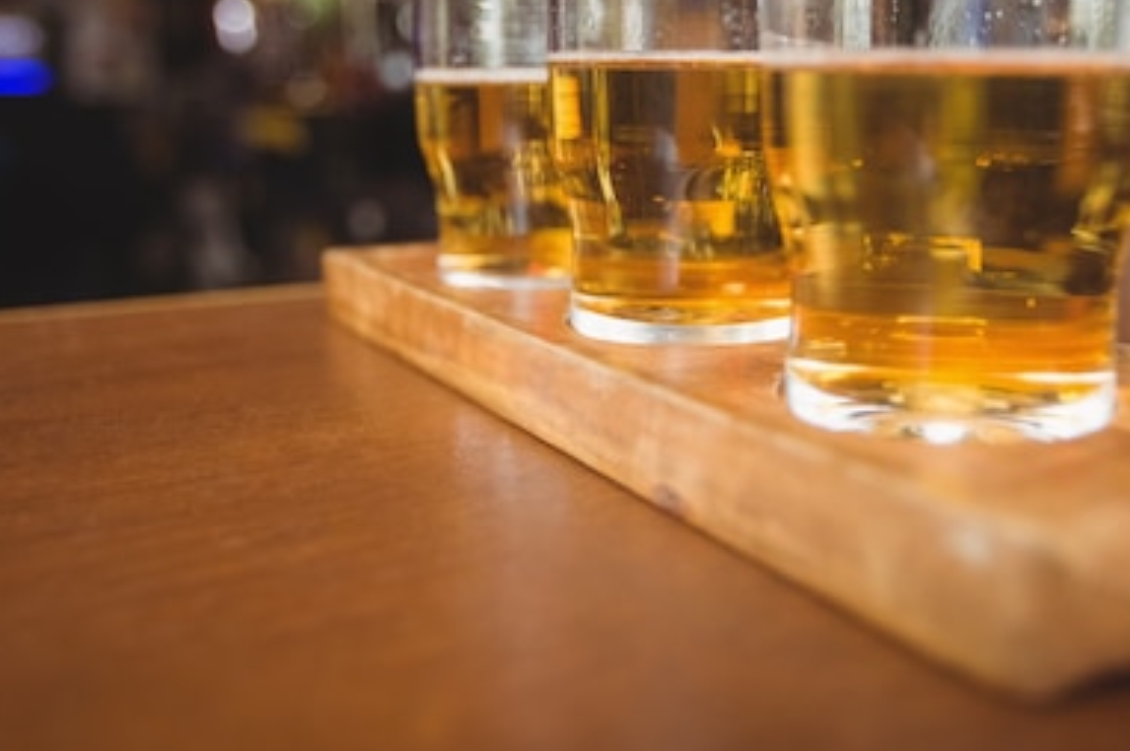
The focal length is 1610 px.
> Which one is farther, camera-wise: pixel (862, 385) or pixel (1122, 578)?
Pixel (862, 385), it's more distant.
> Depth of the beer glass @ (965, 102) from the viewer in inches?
The beer glass @ (965, 102) sits about 9.8in away.
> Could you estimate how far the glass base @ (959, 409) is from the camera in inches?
It's roughly 10.0in from the lens.
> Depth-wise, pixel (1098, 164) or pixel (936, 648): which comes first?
Looks like pixel (936, 648).
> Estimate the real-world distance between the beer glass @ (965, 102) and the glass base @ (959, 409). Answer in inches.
About 1.9in apart.
